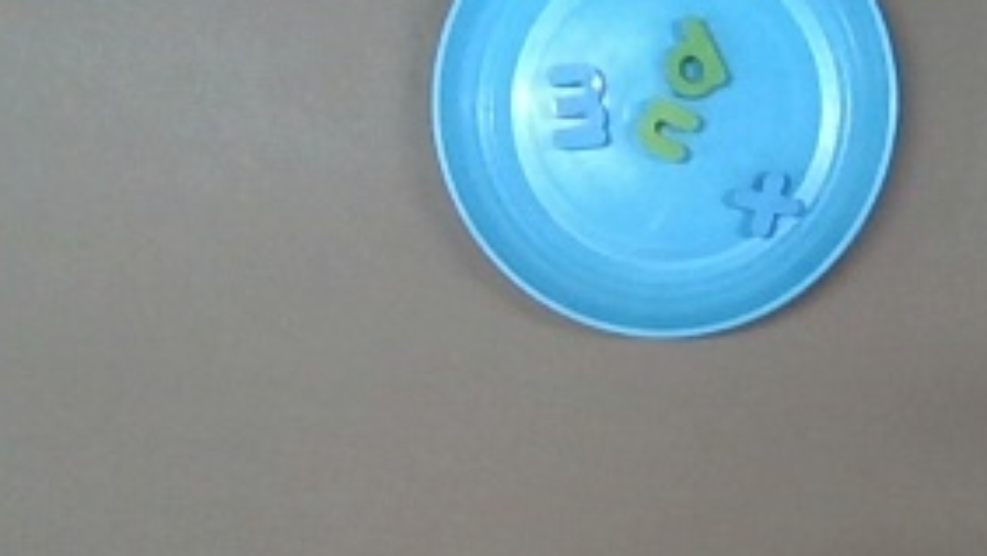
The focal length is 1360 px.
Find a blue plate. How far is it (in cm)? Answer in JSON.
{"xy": [568, 260], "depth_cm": 60.5}
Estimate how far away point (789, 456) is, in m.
0.63
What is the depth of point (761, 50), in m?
0.59
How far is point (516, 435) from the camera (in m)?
0.63
